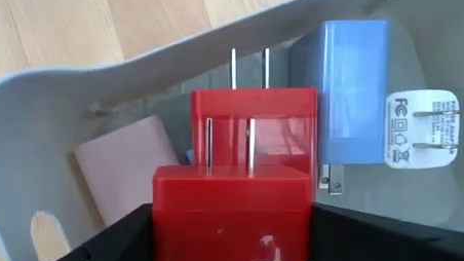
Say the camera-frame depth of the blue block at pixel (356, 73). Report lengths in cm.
12.7
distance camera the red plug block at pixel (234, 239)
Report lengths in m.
0.092
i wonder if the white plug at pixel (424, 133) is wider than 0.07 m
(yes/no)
no
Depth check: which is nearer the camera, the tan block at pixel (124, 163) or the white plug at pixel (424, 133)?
white plug
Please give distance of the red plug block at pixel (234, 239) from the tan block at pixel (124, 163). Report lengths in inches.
3.1
